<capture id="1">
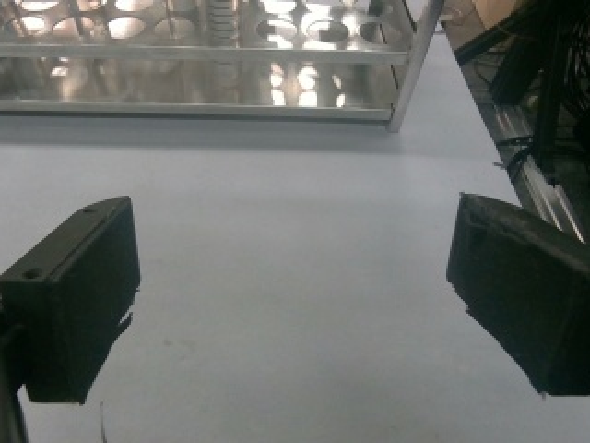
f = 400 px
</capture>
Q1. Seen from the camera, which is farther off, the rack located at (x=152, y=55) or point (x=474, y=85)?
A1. Point (x=474, y=85)

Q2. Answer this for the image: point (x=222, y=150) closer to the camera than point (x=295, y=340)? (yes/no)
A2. No

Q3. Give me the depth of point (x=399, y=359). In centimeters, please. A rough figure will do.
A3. 14cm

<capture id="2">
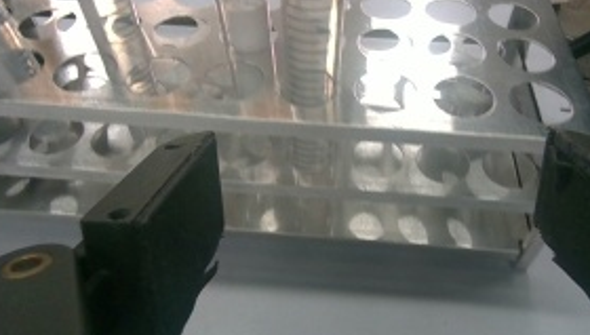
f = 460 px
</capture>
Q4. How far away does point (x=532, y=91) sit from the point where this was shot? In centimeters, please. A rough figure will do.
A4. 14cm

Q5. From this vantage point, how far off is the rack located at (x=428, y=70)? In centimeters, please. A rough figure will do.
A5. 14cm

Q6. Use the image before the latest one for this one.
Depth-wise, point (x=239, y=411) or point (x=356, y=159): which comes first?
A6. Point (x=239, y=411)

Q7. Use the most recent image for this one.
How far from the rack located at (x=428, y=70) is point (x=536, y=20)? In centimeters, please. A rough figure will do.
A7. 5cm

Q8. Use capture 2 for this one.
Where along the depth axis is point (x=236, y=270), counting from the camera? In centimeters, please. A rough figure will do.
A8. 18cm

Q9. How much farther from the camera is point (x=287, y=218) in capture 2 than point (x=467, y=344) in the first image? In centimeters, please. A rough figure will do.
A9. 3cm

